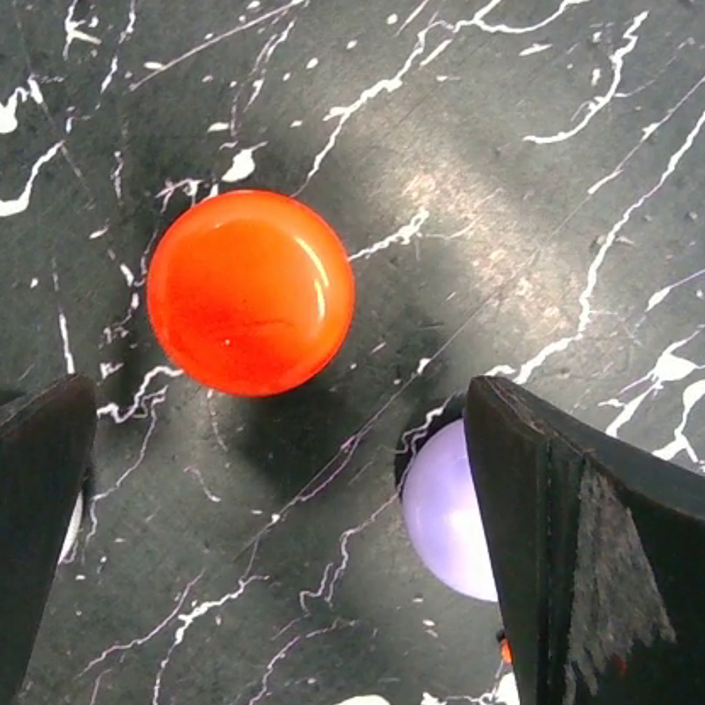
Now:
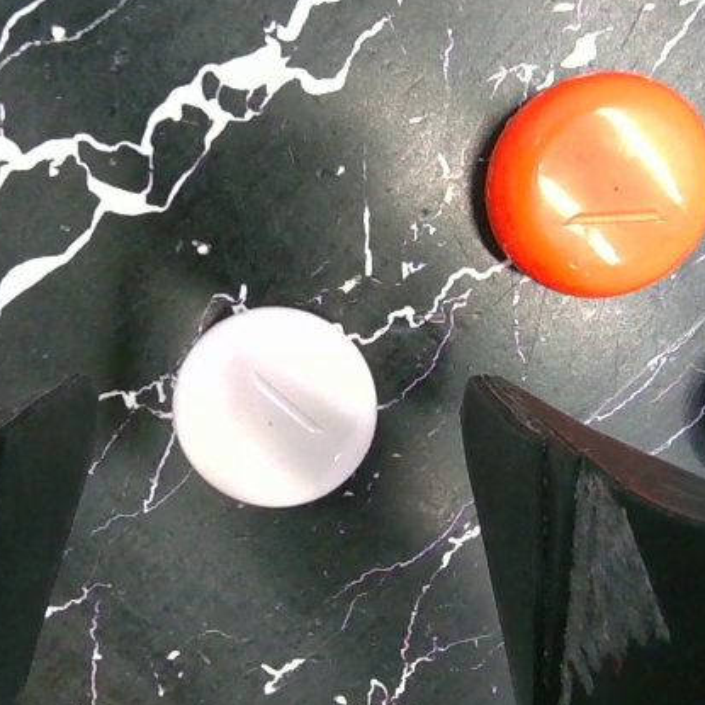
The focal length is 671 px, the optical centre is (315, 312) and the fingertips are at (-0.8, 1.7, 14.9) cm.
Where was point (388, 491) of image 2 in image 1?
[116, 574]
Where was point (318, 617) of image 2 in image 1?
[68, 694]
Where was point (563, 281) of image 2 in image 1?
[216, 384]
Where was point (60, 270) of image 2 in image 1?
out of view
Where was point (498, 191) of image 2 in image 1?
[156, 302]
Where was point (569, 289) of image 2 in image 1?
[226, 391]
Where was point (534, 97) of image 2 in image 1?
[188, 213]
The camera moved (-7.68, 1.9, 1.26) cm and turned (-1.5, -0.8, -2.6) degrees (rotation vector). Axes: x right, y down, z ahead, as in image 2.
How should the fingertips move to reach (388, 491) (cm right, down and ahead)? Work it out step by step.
Match in image 1: (116, 574)
Lens distortion: small
With the camera's turn undone = (116, 574) rotated by (1.5, 0.8, 2.6) degrees = (117, 544)
Shift in x = 117 - 388 = -271 px
Pixels from centre = 117 - 315 = -198 px
Depth = (focal length · move right - pixels from centre · move ahead) / shift = (671 · (-7.68) - (-198) · 1.26) / (-271) = (-5153.28 - (-249.48)) / (-271) = -4903.8 / (-271) = 18.1 cm
Right of the camera = (x - centre x) · depth / focal length = (388 - 315) · 18.1 / 671 = 2.0 cm
Down from the camera = (y - centre y) · depth / focal length = (491 - 312) · 18.1 / 671 = 4.8 cm
Offset = (right, down, depth) - fingertips = (2.0, 4.8, 18.1) - (-0.8, 1.7, 14.9) = (2.8, 3.1, 3.2) cm
Would closing now pinch that exact spot? no
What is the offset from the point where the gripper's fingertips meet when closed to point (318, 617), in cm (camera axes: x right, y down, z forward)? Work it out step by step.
Match in image 1: (68, 694)
Lens distortion: small
With the camera's turn undone = (68, 694) rotated by (1.5, 0.8, 2.6) degrees = (66, 658)
Shift in x = 66 - 318 = -252 px
Pixels from centre = 66 - 315 = -249 px
Depth = (focal length · move right - pixels from centre · move ahead) / shift = (671 · (-7.68) - (-249) · 1.26) / (-252) = (-5153.28 - (-313.74)) / (-252) = -4839.54 / (-252) = 19.2 cm
Right of the camera = (x - centre x) · depth / focal length = (318 - 315) · 19.2 / 671 = 0.1 cm
Down from the camera = (y - centre y) · depth / focal length = (617 - 312) · 19.2 / 671 = 8.7 cm
Offset = (right, down, depth) - fingertips = (0.1, 8.7, 19.2) - (-0.8, 1.7, 14.9) = (0.9, 7.0, 4.3) cm
Would closing now pinch that exact spot? no
